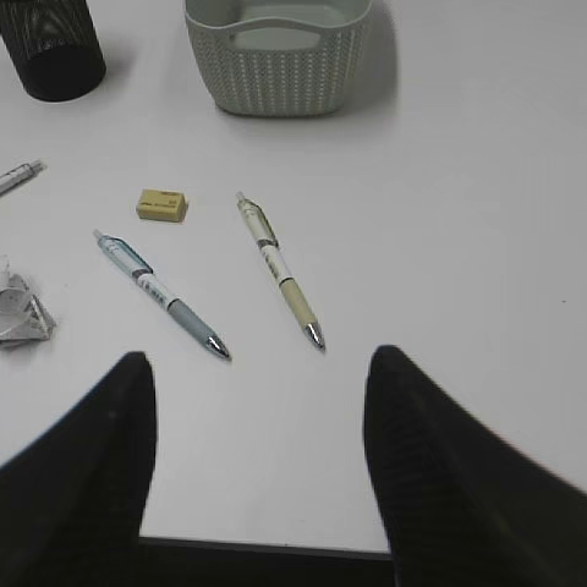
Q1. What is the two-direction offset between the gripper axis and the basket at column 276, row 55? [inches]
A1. Right 0.7 inches, then up 1.3 inches.

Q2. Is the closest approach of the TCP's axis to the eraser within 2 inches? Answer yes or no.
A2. No.

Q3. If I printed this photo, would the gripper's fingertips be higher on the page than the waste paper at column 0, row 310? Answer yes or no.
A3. No.

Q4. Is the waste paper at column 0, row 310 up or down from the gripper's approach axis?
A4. Down.

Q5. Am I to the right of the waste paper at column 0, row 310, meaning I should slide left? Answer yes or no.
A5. Yes.

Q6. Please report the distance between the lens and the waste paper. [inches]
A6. Approximately 14.7 inches.

